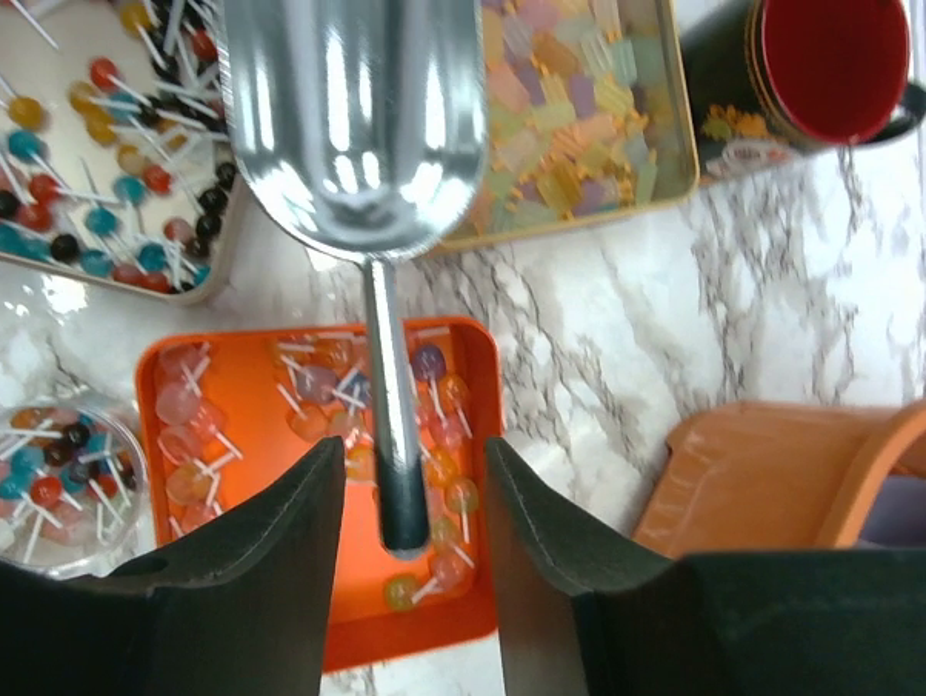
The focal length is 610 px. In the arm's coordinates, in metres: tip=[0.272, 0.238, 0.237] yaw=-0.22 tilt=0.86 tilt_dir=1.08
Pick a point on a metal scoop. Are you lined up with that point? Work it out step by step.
Metal scoop: at (357, 103)
Spot straight below the gripper: (413, 452)
Error right in the picture ≈ -0.012 m
Error up in the picture ≈ 0.084 m
Picture right, in the arm's axes = (cos(yaw), sin(yaw)) = (cos(-0.22), sin(-0.22)) = (0.976, -0.218)
Picture up, in the arm's axes = (-sin(yaw), cos(yaw)) = (0.218, 0.976)
Move = error right · picture right + error up · picture up = -0.012 · (0.976, -0.218) + 0.084 · (0.218, 0.976) = (0.007, 0.085) m
Goal = tip + move = (0.272, 0.238) + (0.007, 0.085) = (0.279, 0.323) m
Distance to move = √(0.007² + 0.085²) = 0.085 m
Lined up (within 0.02 m)? 0.085 ≥ 0.02, so no
